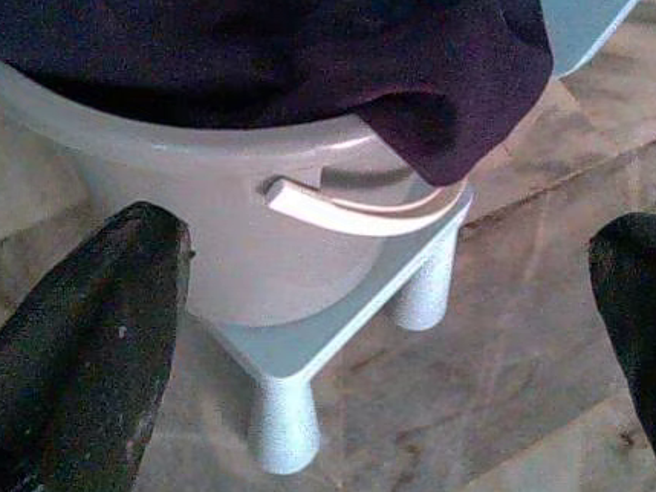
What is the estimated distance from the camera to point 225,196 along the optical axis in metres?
0.288

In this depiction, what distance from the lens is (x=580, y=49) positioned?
0.450m

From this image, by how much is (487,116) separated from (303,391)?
0.420 meters

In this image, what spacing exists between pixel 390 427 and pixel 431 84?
64.1 centimetres

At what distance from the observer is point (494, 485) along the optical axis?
789mm

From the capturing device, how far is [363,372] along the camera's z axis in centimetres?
84.9

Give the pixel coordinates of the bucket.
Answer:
(211, 236)

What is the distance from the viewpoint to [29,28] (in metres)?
0.272

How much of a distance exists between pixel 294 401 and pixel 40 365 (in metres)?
0.578

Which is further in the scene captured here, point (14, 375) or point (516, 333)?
point (516, 333)

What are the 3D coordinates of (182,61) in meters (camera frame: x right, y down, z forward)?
(-0.072, -0.092, 0.302)

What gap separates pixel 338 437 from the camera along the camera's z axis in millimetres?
804

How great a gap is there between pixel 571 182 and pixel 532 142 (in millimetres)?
97

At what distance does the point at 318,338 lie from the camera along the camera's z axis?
1.881 ft

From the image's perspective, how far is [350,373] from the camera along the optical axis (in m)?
0.847

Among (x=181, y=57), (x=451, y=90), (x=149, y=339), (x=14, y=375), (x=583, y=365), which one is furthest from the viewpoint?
(x=583, y=365)

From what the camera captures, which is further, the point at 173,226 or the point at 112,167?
the point at 112,167

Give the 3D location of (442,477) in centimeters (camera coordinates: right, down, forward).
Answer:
(14.5, 28.9, 78.9)
